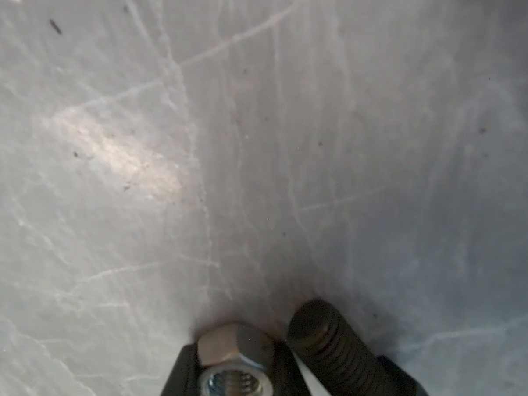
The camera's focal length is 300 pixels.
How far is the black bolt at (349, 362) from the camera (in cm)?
7.9
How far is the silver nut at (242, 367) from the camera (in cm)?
8.6
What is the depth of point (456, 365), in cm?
9.1
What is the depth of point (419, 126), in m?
0.064
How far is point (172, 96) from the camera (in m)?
0.066
